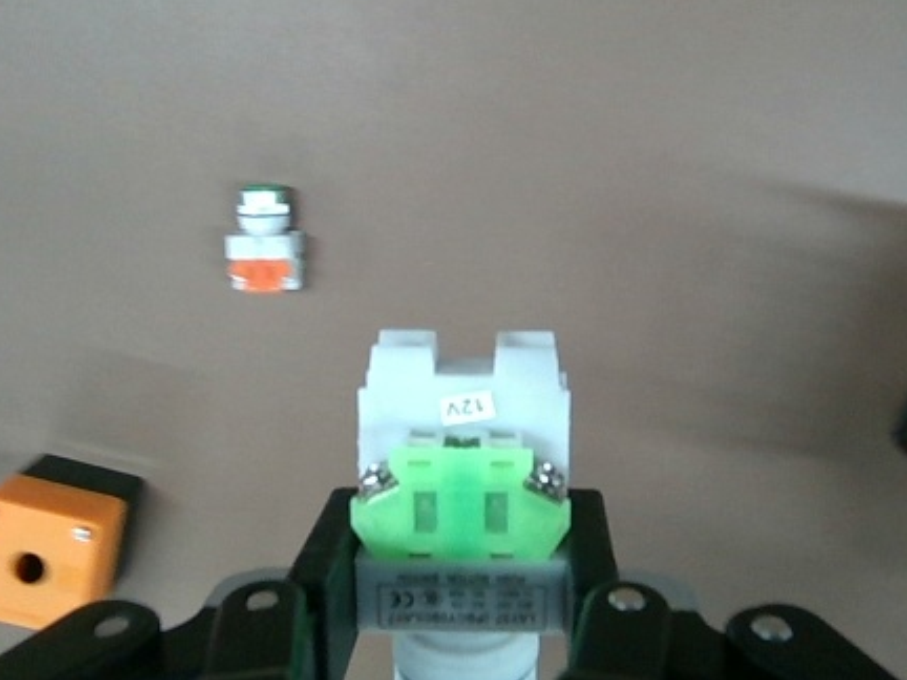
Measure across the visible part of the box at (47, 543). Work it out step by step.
Real span ≈ 10.0 cm
Edge pixels: (29, 626), (66, 458)
Apparent span = √((66 − 29)² + (626 − 458)²) = 172 px
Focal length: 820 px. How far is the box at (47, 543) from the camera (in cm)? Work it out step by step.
Depth = focal length × real span ÷ apparent span = 820 × 10.0 ÷ 172 = 47.7 cm
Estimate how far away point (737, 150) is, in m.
0.501
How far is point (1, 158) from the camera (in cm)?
49.6
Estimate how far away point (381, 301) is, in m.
0.515
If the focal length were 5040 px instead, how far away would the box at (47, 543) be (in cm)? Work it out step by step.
Depth = focal length × real span ÷ apparent span = 5040 × 10.0 ÷ 172 = 293.0 cm
